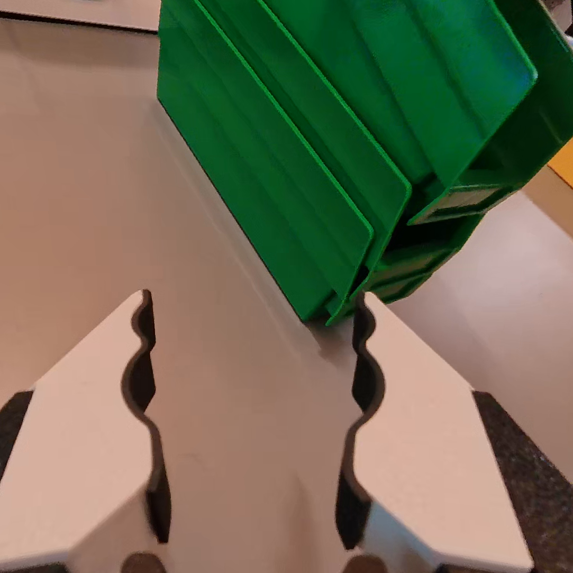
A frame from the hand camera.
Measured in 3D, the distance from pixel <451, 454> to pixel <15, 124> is 369 mm.
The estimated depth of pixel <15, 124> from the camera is 322 mm.
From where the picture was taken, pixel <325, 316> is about 333 mm away.
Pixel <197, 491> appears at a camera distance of 213 mm.
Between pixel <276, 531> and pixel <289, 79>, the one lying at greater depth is pixel <289, 79>.
